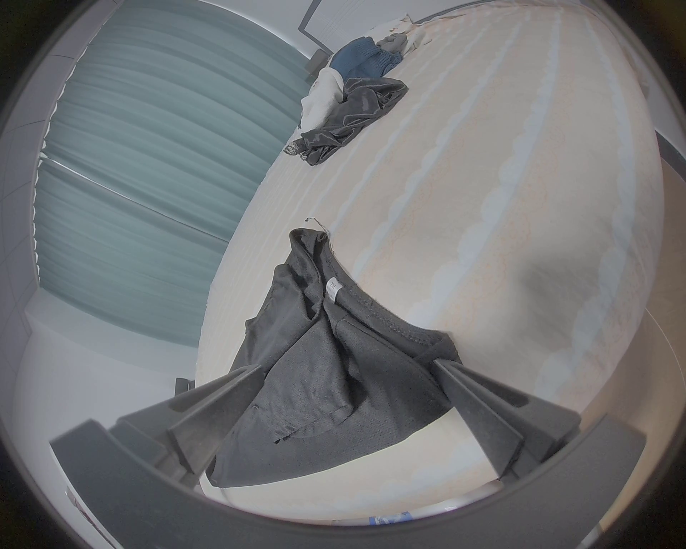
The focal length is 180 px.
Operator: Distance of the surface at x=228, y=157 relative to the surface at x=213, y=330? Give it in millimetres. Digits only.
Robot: 1333
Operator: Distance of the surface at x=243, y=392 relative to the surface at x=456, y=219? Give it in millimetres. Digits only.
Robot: 157
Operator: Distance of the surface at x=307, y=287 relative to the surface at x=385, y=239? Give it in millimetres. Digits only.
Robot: 93
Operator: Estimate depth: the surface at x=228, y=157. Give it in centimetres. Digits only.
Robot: 117.7
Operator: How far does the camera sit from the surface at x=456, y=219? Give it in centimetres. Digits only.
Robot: 10.9
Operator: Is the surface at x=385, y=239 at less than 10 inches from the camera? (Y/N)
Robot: Y
